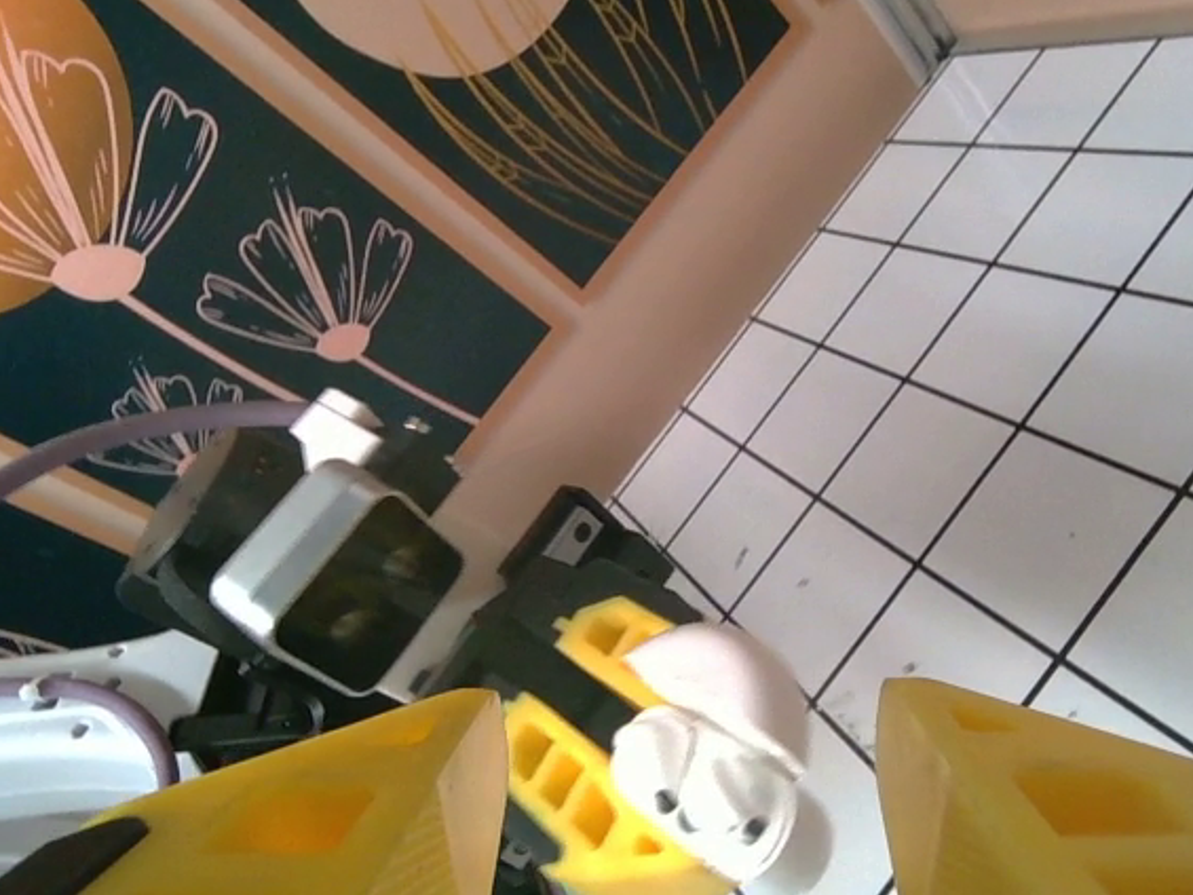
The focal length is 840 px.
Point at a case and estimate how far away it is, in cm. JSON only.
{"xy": [723, 771], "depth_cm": 15.4}
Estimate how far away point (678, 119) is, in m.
0.739
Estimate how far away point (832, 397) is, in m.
0.608
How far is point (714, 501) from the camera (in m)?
0.639
